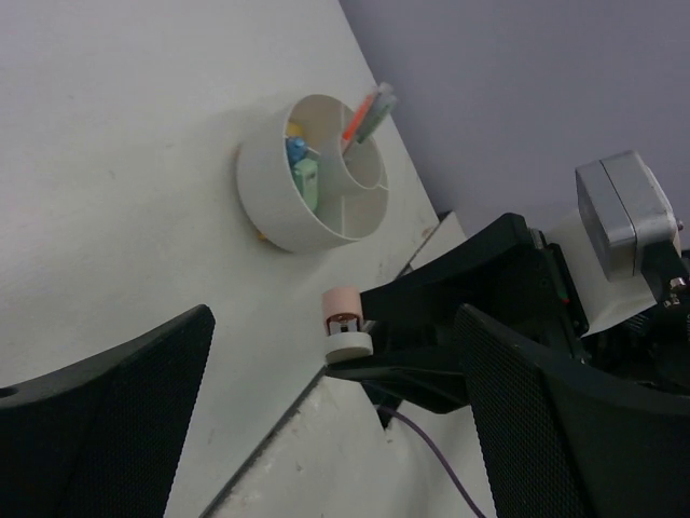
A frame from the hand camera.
(1) From where this photo was taken, how far away is the round white organizer near [283, 194], in millimeters?
Solution: 368 mm
(2) Looking at this photo, what's the depth of pixel [375, 244], in millimeters?
Solution: 584 mm
(3) For the log: distance between pixel [276, 97] and the round white organizer near [283, 194], in millimeters?
Solution: 187 mm
(4) How far is pixel [325, 107] from me, looking through this camera, in millimeters?
Solution: 427 mm
(5) I want to know how far pixel [475, 272] is from the camera. Report lengths in millimeters.
Solution: 228 mm
(6) What depth does the camera see pixel [276, 97] at, in millimeters?
Solution: 494 mm
(7) Along the viewing direction, how far away is pixel [214, 242], in millimeters?
Solution: 395 mm
